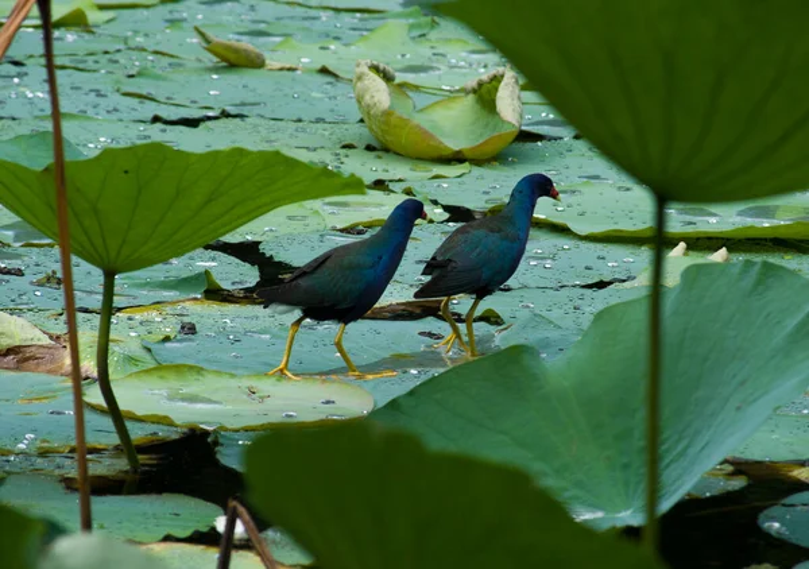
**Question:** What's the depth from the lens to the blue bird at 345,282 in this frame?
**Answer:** Approximately 2.72 metres.

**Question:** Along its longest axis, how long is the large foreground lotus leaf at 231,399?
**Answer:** Approximately 0.34 metres.

